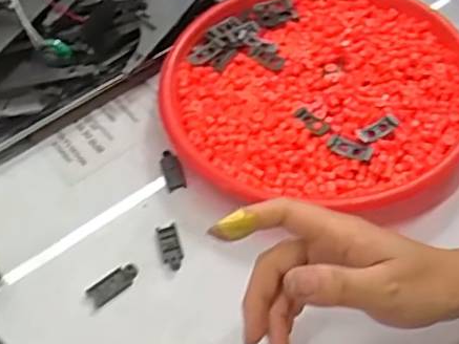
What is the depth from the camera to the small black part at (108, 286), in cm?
41.2
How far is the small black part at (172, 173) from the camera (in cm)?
46.6
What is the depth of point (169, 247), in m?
0.427
